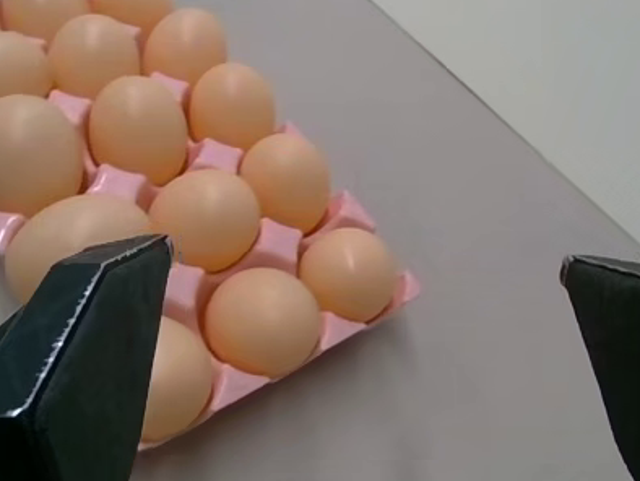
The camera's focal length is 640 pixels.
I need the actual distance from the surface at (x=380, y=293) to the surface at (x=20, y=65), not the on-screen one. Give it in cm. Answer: 17.3
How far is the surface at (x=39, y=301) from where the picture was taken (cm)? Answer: 6.8
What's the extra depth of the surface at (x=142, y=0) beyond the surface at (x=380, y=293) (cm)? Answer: 7.1
